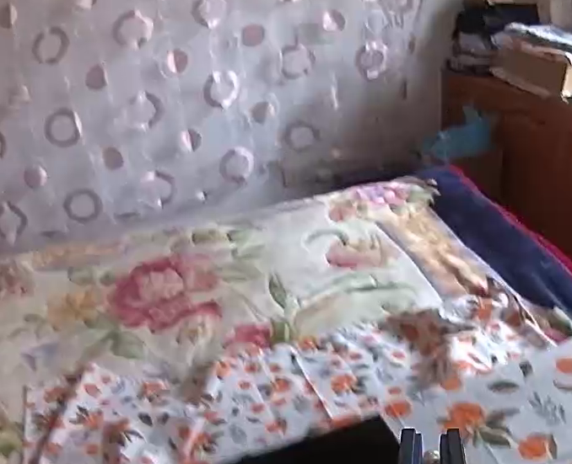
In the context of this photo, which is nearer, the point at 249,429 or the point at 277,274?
the point at 249,429

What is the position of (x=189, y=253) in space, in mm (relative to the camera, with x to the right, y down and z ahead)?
(-244, 47, 1291)

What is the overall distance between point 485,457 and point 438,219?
40.91 inches

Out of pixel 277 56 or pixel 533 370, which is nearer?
pixel 533 370

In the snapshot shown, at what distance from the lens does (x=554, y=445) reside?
1.059ft

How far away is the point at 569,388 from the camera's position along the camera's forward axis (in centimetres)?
37.0

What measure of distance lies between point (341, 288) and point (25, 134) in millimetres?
1505

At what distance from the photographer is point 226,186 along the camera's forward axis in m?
2.185

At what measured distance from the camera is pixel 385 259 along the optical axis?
44.96 inches

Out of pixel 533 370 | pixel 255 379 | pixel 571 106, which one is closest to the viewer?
pixel 533 370

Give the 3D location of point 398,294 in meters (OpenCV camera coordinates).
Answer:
(0.223, 0.124, 1.009)

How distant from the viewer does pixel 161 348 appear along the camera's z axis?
0.971 m

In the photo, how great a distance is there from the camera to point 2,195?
75.12 inches

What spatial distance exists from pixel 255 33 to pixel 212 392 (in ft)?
5.166

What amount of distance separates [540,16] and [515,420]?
2070 millimetres

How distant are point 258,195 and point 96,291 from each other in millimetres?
1142

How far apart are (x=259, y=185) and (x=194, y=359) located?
1375mm

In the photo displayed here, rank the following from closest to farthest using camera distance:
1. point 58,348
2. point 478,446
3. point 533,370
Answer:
1. point 478,446
2. point 533,370
3. point 58,348

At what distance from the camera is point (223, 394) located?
820 mm

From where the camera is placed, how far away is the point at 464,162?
1875 millimetres

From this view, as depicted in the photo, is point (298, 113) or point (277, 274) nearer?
point (277, 274)

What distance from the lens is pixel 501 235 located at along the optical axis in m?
1.181

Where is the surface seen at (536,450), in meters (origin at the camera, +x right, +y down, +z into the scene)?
(0.178, 0.159, 0.321)
